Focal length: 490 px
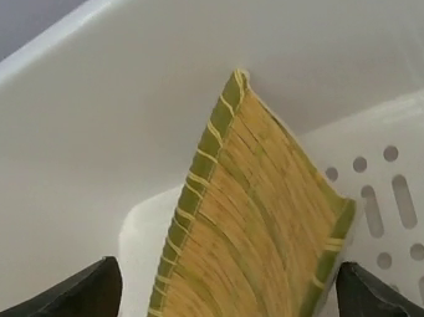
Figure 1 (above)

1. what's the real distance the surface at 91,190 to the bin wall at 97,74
11.7 cm
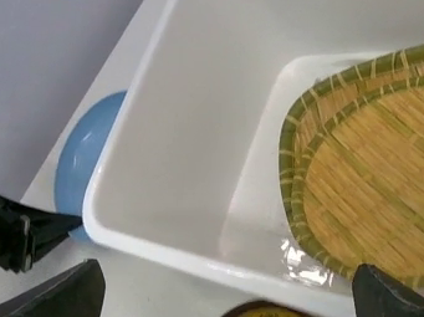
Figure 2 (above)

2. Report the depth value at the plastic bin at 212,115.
46.3 cm.
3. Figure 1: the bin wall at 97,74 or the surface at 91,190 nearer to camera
The bin wall at 97,74 is closer.
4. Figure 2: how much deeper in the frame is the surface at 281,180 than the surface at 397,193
About 6.3 cm further away.
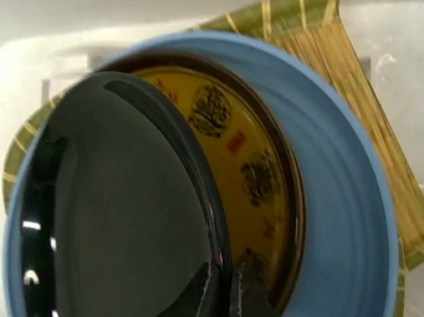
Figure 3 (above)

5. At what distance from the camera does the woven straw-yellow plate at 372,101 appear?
Approximately 21.9 cm.
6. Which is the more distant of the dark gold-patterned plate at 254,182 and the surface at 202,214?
The dark gold-patterned plate at 254,182 is further.
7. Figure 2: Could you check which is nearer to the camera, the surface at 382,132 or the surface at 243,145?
The surface at 382,132 sits closer.
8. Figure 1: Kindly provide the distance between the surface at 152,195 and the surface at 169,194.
About 1.4 cm apart.
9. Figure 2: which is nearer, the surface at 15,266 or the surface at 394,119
The surface at 394,119 sits closer.
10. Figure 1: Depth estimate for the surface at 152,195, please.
The camera is 35.9 cm from the surface at 152,195.
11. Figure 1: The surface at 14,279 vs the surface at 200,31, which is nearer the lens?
The surface at 200,31 is nearer.
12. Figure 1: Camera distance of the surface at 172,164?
Close to 32.7 cm.
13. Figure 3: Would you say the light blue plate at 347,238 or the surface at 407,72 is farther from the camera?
That's the surface at 407,72.
